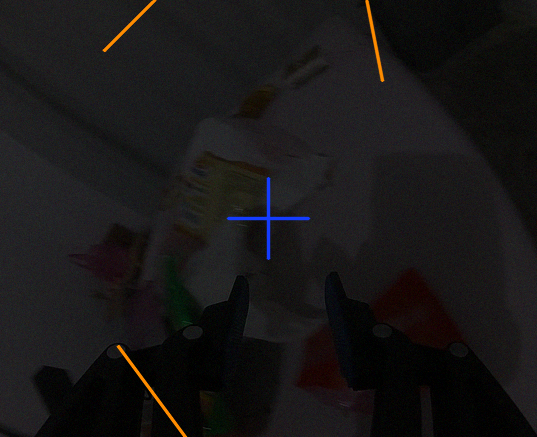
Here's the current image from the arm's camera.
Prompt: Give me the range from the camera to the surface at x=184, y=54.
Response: Roughly 87.7 cm.

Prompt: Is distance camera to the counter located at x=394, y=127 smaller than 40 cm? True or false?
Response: True.

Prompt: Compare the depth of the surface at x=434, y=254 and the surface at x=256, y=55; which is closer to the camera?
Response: The surface at x=434, y=254.

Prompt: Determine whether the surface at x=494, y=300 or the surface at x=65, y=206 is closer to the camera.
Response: The surface at x=494, y=300.

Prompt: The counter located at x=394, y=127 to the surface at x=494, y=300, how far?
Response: Roughly 17.0 cm.

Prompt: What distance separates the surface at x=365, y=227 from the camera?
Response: Roughly 19.1 cm.

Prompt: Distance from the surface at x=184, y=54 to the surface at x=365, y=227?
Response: Roughly 104.4 cm.

